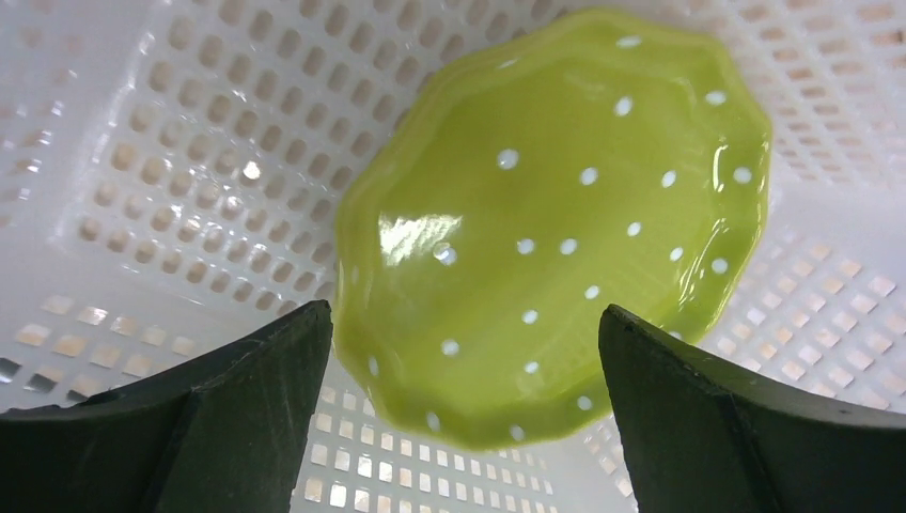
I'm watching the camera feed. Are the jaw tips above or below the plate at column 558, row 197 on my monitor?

below

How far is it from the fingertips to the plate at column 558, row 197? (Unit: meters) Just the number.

0.068

